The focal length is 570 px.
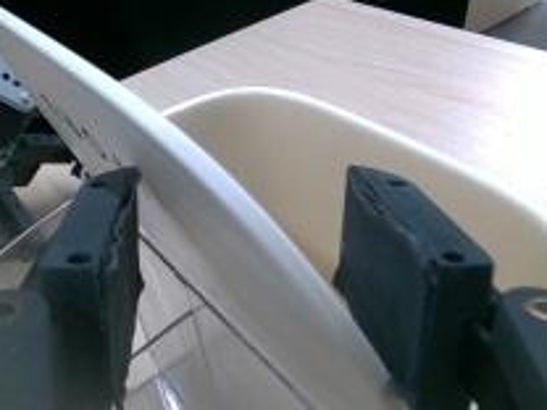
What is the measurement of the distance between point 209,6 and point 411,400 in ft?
3.473

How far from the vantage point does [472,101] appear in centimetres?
47.7

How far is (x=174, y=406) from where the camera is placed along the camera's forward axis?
279mm

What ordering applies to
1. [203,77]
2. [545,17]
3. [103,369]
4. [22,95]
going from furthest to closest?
[545,17] > [203,77] > [22,95] > [103,369]

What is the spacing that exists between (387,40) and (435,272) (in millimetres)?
543

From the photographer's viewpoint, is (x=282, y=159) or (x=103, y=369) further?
(x=282, y=159)

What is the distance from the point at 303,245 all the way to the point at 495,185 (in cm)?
10.2

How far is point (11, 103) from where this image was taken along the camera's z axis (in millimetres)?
295

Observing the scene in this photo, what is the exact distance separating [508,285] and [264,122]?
0.366 feet

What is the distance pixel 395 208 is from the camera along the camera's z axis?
9.0cm

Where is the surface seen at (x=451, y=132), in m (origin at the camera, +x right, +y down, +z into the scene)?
(0.130, -0.054, 0.445)

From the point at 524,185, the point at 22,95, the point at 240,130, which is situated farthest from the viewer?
the point at 524,185

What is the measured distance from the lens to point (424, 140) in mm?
440

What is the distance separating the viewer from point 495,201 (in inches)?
6.75

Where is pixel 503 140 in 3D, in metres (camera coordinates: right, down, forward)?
(0.162, -0.047, 0.430)

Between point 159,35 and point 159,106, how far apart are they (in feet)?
1.830

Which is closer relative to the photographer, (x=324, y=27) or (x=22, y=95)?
(x=22, y=95)

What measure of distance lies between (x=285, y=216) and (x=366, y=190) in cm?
16.2

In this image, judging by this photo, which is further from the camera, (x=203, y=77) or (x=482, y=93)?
(x=203, y=77)

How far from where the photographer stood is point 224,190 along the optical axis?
0.084 m

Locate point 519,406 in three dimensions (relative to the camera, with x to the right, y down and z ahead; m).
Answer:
(0.026, 0.022, 0.067)

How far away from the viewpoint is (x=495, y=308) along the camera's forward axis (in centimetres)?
7.8

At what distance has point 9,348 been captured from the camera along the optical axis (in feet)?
0.193
